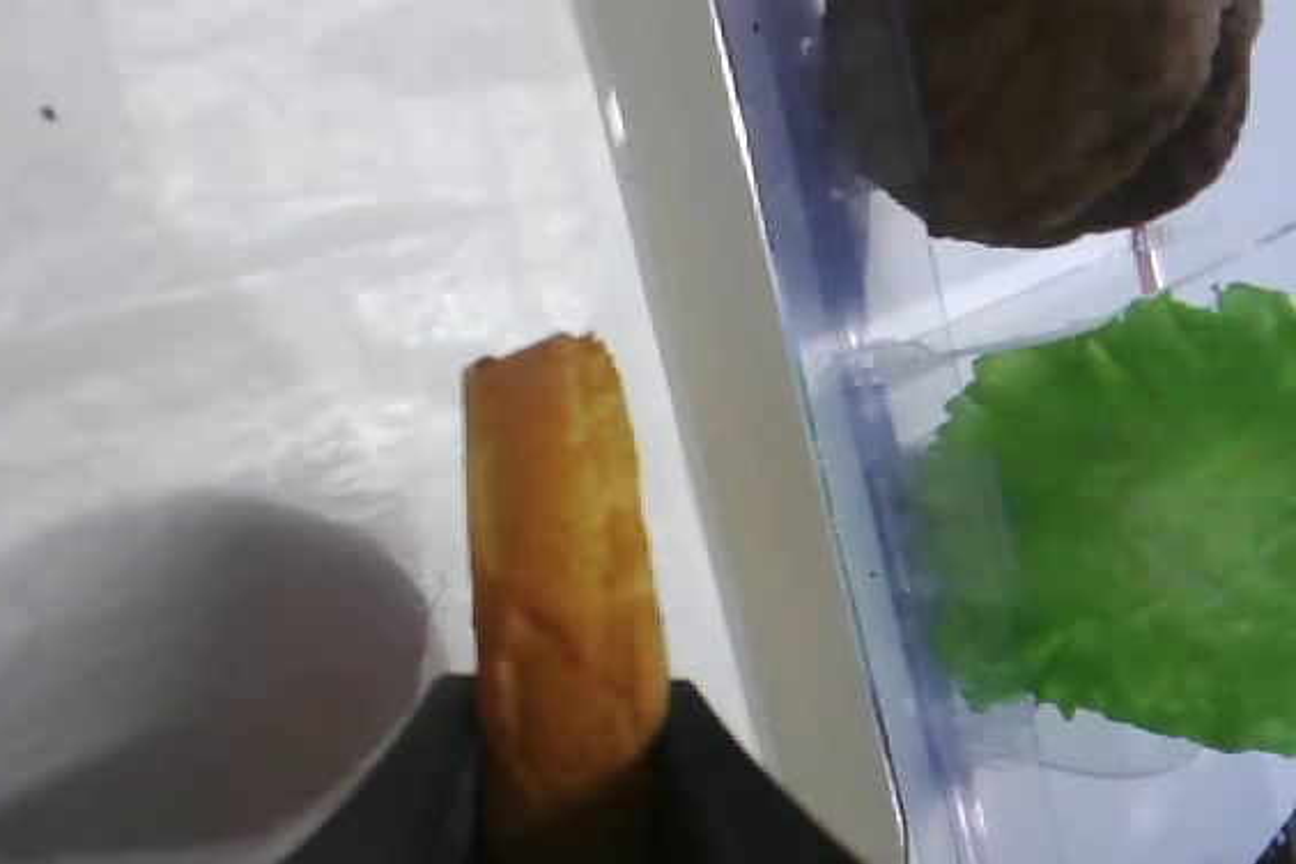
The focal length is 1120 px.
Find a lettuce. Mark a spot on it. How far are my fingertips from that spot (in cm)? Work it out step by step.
Where the fingertips would meet: at (572, 758), depth ≈ 12.1 cm
Lettuce: at (1104, 488), depth ≈ 26.7 cm
Forward = object depth - fingertip depth = 26.7 - 12.1 = 14.6 cm
Right of the fingertips ≈ 12.6 cm
Down from the fingertips ≈ -3.0 cm
Total distance = sqrt(forward^2 + right^2 + down^2) = sqrt(14.6^2 + 12.6^2 + (-3.0)^2) = 19.5 cm
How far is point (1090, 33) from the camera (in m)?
0.22
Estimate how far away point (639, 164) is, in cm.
23.5
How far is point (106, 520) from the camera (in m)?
0.17
